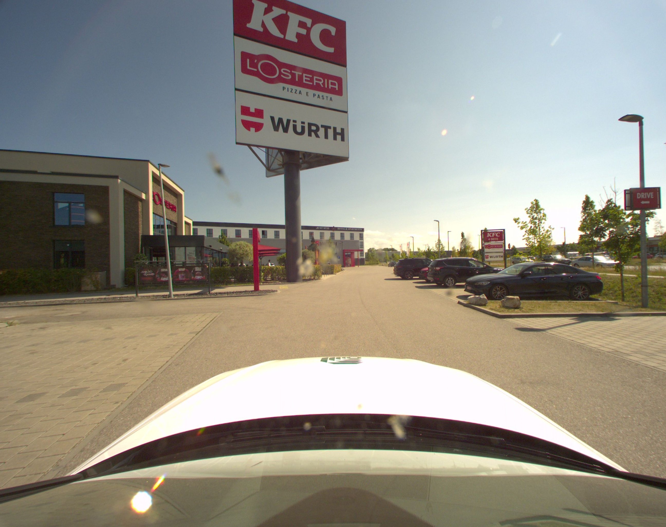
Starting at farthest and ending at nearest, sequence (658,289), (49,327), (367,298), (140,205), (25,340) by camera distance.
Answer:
(140,205), (658,289), (367,298), (49,327), (25,340)

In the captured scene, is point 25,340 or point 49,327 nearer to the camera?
point 25,340

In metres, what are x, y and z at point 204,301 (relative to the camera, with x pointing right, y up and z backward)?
(-5.54, -1.61, -10.38)

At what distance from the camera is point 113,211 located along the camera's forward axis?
15912 mm

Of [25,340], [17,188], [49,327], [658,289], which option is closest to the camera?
[25,340]

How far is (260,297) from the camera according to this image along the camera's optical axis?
1126 centimetres

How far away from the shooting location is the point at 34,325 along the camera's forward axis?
6.56 m

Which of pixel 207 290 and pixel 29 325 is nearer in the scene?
pixel 29 325

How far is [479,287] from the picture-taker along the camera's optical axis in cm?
980

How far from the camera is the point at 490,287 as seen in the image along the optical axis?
31.5 feet

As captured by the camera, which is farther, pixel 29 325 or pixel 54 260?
pixel 54 260

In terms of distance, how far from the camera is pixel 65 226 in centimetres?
1539

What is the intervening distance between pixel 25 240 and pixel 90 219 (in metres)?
3.52

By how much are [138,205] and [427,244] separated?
46.9 m

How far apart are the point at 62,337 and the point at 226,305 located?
4254mm

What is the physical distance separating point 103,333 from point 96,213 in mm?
14833

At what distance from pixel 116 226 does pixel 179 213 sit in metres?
11.4

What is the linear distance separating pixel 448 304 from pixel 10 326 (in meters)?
12.6

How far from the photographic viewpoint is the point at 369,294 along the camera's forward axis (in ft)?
38.3

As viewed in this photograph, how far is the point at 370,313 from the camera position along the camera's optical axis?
750 cm

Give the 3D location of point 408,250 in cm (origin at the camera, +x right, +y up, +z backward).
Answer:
(2015, 331, -7052)

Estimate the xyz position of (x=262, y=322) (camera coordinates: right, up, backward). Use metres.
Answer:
(-1.98, -1.56, -6.59)

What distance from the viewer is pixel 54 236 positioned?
15111 mm
